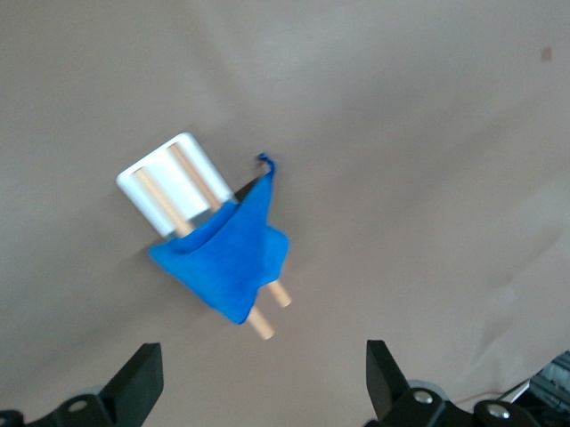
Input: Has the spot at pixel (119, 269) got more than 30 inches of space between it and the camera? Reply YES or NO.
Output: NO
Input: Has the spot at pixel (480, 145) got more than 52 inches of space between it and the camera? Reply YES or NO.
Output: NO
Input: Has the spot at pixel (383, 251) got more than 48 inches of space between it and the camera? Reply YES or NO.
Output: NO
